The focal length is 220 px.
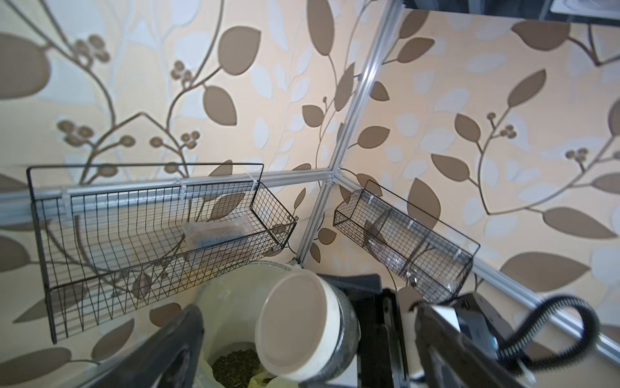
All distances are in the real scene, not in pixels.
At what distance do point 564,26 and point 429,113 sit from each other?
0.916ft

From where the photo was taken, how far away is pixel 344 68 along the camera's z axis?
2.073ft

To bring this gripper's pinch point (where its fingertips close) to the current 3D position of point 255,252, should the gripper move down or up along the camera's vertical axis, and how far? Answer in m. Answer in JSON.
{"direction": "down", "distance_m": 0.069}

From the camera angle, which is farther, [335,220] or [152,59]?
[335,220]

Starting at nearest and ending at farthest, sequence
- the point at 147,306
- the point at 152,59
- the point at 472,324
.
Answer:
the point at 472,324 < the point at 152,59 < the point at 147,306

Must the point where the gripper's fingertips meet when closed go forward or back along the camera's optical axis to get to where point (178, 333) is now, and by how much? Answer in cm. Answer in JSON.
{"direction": "back", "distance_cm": 1.8}

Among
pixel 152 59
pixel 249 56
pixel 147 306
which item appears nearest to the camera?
pixel 152 59

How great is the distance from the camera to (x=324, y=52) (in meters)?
0.551

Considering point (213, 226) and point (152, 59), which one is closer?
point (152, 59)

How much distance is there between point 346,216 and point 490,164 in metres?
0.419

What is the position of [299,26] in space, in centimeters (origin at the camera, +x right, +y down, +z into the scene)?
(-2.1, -33.8, 46.6)

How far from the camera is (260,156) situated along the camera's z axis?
1.832 feet

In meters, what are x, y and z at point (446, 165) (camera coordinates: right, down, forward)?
(0.390, -0.074, 0.613)

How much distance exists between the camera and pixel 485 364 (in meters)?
0.063

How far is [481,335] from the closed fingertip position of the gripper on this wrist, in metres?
0.169

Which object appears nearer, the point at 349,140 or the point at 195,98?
the point at 195,98

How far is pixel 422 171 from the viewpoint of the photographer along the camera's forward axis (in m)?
0.653

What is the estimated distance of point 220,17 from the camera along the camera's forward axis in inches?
14.32

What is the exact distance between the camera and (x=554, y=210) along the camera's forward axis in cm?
49.0

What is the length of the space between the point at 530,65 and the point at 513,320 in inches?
22.90

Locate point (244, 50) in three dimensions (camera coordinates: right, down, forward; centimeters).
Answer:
(-12.2, -25.4, 41.1)

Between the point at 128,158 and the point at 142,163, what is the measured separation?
0.068 feet

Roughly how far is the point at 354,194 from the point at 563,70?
0.551 metres

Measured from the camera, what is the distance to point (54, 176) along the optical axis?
0.302 meters

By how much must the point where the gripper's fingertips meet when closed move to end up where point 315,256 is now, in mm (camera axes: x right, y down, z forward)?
(29, 212, 872)

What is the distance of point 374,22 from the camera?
2.083 feet

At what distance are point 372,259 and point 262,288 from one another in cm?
44.3
